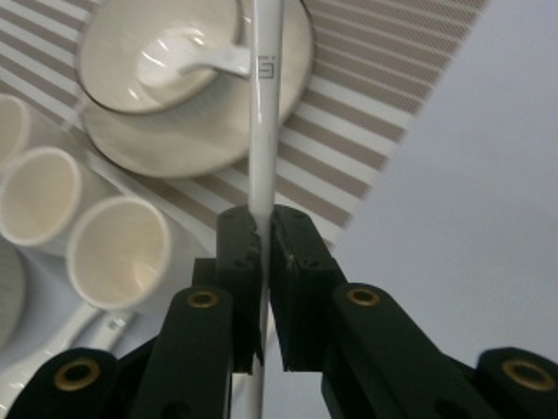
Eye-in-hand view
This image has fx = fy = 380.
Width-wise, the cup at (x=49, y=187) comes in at 62mm.
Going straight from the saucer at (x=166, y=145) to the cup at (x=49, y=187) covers 88mm.
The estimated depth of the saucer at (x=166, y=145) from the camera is 288mm.
